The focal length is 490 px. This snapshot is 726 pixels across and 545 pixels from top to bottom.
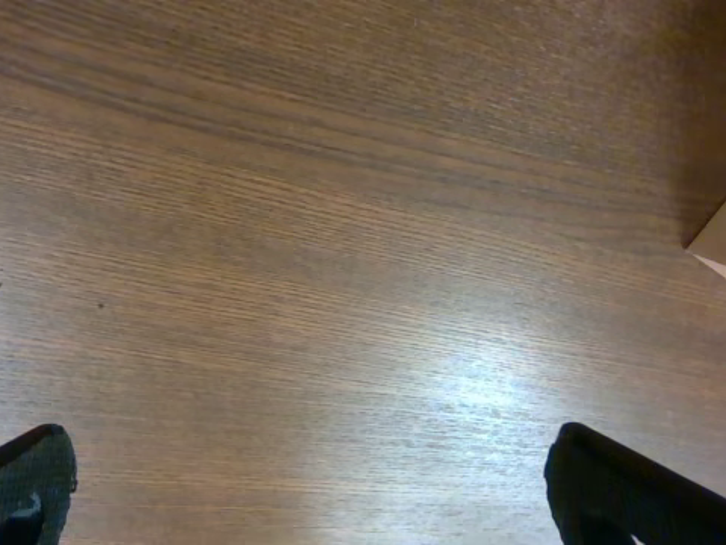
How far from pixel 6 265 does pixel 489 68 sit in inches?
8.53

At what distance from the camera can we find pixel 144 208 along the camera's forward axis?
0.195 m

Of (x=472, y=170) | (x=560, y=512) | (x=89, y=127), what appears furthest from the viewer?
(x=472, y=170)

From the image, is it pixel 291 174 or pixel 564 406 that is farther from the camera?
pixel 564 406

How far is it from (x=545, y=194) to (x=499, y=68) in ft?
0.205

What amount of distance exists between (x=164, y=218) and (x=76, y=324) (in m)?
0.063

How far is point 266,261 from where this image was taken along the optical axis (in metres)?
0.216

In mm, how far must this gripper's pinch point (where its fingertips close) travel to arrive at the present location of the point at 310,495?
202

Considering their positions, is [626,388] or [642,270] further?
[626,388]

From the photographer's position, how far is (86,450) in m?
0.230

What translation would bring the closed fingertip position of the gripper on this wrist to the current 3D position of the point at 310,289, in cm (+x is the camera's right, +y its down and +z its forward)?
(-1.5, -2.6, 13.2)

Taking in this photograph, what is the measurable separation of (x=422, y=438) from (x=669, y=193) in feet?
0.583

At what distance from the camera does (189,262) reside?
0.208 metres

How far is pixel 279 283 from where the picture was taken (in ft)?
0.728

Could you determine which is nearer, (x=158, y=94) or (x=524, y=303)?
(x=158, y=94)

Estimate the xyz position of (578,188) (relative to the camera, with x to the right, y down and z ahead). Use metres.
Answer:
(0.101, -0.040, 0.241)

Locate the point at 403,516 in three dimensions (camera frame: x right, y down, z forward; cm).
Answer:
(2.4, 14.7, 29.7)

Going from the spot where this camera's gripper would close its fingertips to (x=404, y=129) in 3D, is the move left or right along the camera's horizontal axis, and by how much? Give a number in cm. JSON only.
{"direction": "right", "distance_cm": 2.6}

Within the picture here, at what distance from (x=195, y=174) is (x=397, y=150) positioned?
8.5 centimetres

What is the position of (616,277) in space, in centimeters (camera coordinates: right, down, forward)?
(13.1, 0.3, 26.7)

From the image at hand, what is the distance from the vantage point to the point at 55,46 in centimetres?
16.7

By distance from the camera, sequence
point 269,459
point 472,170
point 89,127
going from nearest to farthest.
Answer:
point 89,127 < point 472,170 < point 269,459

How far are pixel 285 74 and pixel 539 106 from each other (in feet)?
0.366

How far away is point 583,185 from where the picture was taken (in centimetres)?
24.1

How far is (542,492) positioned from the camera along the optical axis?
31.7 centimetres

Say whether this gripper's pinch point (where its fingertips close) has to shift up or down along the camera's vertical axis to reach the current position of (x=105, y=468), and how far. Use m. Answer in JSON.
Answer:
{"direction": "down", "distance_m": 0.065}

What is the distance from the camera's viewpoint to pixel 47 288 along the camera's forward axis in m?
0.197
